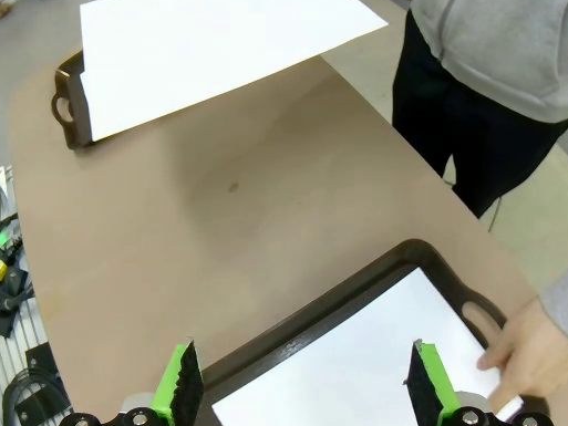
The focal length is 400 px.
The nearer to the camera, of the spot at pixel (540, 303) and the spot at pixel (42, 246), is the spot at pixel (540, 303).
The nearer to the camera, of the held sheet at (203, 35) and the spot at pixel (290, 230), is the held sheet at (203, 35).
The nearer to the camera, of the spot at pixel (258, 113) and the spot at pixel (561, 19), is the spot at pixel (561, 19).
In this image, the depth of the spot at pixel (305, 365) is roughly 432 millimeters.
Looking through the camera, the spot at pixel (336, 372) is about 423 millimeters away.
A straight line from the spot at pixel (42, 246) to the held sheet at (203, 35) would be 434 millimeters long.
